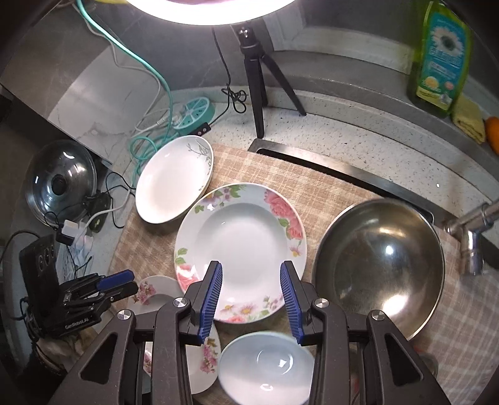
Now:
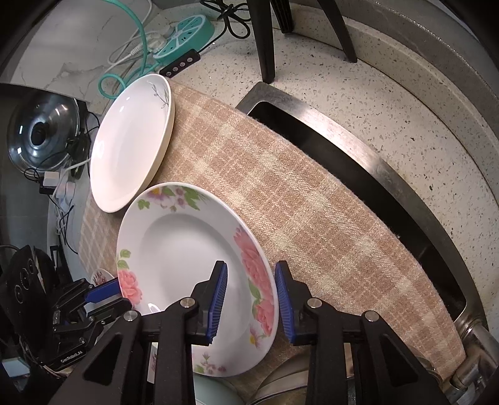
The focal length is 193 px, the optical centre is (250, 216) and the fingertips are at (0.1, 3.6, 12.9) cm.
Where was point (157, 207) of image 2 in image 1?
[209, 208]
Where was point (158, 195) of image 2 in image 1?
[211, 198]
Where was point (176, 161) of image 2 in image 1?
[217, 184]
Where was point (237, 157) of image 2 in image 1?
[256, 173]
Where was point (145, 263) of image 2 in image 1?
[199, 256]
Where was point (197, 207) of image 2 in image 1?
[239, 195]
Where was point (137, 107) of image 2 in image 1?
[176, 157]
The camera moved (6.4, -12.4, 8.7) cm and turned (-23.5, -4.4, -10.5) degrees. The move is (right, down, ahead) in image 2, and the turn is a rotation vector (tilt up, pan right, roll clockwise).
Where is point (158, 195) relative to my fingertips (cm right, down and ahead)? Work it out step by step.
Match in image 1: (211, 198)
Lens distortion: small
Corrected for the turn = (211, 198) rotated by (23.5, 4.4, 10.5) degrees = (234, 104)
Shift in y = 104 - 195 = -91 px
Pixels from centre = 104 - 216 = -112 px
Depth = (focal length * move down - pixels from centre * move ahead) / shift = (193 * (-12.4) - (-112) * 8.7) / (-91) = (-2393.2 - (-974.4)) / (-91) = -1418.8 / (-91) = 15.6 cm
Right of the camera: about -8.1 cm
Down from the camera: about -1.8 cm
Offset = (right, down, depth) - fingertips = (-8.1, -1.8, 15.6) - (0.1, 3.6, 12.9) = (-8.2, -5.4, 2.7) cm
Would the fingertips close on that exact spot? no
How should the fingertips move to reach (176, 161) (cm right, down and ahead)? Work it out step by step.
Match in image 1: (217, 184)
Lens distortion: small
Corrected for the turn = (217, 184) rotated by (23.5, 4.4, 10.5) degrees = (243, 87)
Shift in y = 87 - 161 = -74 px
Pixels from centre = 87 - 216 = -129 px
Depth = (focal length * move down - pixels from centre * move ahead) / shift = (193 * (-12.4) - (-129) * 8.7) / (-74) = (-2393.2 - (-1122.3)) / (-74) = -1270.9 / (-74) = 17.2 cm
Right of the camera: about -7.2 cm
Down from the camera: about -5.3 cm
Offset = (right, down, depth) - fingertips = (-7.2, -5.3, 17.2) - (0.1, 3.6, 12.9) = (-7.3, -8.9, 4.3) cm
Would the fingertips close on that exact spot? no
